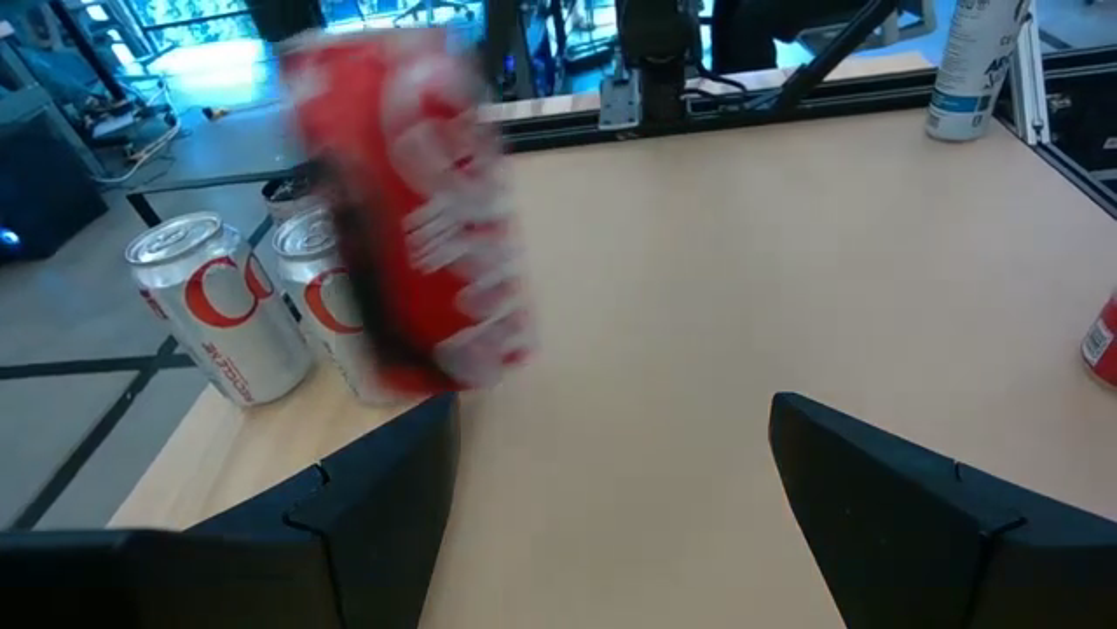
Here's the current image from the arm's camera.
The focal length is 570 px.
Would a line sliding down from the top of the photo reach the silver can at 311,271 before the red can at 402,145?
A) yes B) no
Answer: B)
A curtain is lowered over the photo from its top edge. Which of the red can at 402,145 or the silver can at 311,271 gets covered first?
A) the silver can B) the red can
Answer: B)
